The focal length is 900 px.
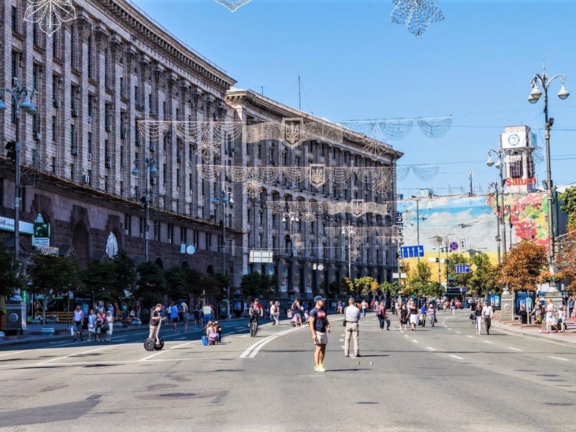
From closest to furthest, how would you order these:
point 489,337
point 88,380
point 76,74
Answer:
point 88,380 < point 489,337 < point 76,74

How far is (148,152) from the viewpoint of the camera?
78.5m

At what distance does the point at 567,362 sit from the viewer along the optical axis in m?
24.9

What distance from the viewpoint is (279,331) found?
5138 cm

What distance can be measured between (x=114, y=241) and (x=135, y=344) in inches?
1291

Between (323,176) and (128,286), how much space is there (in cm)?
1580

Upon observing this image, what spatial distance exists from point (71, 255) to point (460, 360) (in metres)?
39.6

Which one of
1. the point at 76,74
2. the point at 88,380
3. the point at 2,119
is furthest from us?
the point at 76,74

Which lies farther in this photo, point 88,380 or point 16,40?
point 16,40

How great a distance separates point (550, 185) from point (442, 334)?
10.4m

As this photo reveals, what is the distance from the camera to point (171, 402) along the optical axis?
49.5 feet

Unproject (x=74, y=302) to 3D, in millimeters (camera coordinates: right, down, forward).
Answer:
(-14794, 5997, 63027)

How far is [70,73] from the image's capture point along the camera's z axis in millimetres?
63954

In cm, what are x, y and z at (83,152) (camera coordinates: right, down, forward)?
(-1469, -458, 6510)

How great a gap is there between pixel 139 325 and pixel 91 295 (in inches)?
253

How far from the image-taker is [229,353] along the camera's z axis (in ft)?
96.3

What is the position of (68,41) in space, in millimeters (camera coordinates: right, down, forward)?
(-15447, -12280, 63990)

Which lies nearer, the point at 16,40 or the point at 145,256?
the point at 16,40

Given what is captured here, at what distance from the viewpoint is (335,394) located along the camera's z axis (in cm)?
1578

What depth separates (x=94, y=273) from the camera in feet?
181

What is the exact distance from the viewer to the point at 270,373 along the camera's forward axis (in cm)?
2049

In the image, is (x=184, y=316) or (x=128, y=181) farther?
(x=128, y=181)

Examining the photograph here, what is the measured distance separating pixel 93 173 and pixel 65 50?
935 cm
